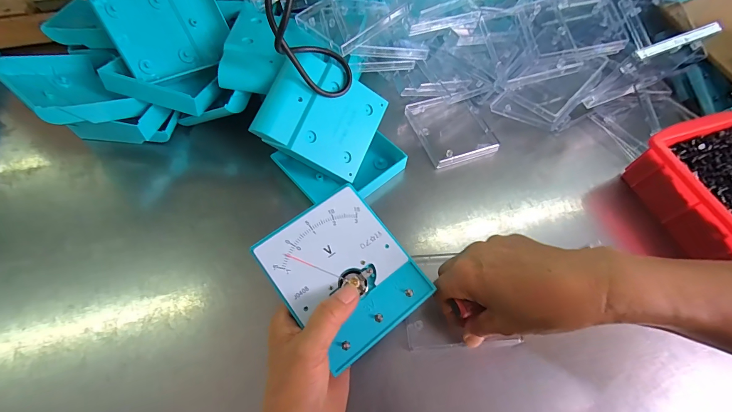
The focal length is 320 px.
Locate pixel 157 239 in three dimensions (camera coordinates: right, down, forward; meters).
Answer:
(-0.205, 0.033, 0.319)

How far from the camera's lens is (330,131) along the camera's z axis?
1.094 feet

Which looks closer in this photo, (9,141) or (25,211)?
(25,211)

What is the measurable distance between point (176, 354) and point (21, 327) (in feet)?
0.457

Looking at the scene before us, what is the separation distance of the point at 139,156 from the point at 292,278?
28.1 cm

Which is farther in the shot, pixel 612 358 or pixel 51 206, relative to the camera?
pixel 51 206

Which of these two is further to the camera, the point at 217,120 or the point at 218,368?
the point at 217,120

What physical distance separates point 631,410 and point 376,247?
24.5 cm

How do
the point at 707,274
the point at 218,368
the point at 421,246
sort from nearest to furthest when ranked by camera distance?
the point at 707,274
the point at 218,368
the point at 421,246

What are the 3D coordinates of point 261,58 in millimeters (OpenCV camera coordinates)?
(-110, -156, 342)

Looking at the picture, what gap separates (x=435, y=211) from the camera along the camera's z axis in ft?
1.174

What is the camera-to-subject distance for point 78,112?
31.3cm

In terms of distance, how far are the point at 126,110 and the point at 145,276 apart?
0.184m

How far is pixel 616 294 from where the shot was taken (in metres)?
0.186

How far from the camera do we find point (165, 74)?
0.357m

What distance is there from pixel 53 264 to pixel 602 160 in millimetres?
595

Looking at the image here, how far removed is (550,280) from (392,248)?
0.363ft

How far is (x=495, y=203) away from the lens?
0.356 metres

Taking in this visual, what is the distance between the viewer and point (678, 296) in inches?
7.00

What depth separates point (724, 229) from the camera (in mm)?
287

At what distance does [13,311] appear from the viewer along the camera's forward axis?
11.19 inches

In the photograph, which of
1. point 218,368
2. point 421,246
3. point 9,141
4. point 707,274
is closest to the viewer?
point 707,274

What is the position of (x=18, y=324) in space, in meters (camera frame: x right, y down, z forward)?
(-0.301, 0.103, 0.281)
